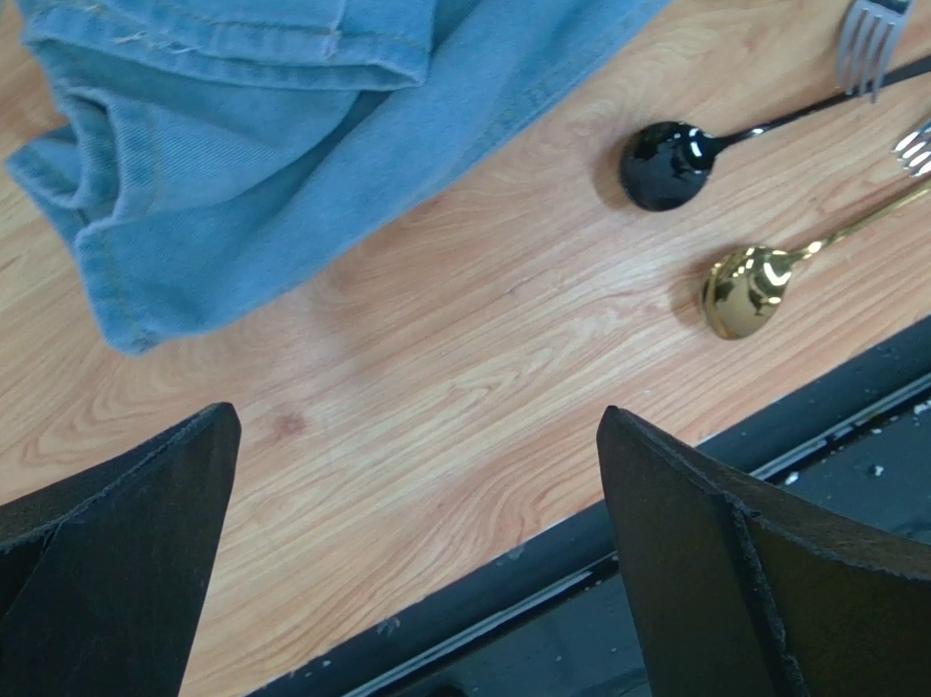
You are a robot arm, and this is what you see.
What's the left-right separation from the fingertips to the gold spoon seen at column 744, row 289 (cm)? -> right: 14.4cm
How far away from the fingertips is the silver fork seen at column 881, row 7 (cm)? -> 30.6cm
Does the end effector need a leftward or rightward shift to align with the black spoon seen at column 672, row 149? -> right
